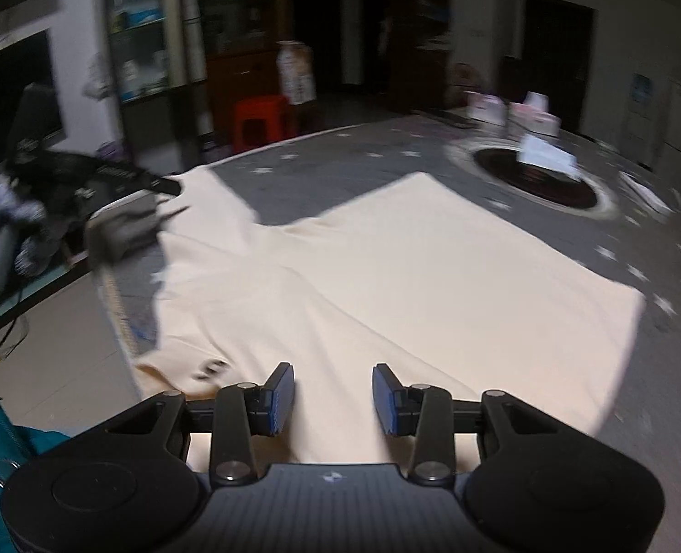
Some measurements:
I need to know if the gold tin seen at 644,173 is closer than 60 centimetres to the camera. Gold tin not found
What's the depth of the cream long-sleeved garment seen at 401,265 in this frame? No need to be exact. 26 centimetres
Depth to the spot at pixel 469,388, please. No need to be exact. 17 centimetres
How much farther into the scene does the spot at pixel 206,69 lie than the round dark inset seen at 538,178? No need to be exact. 124 centimetres
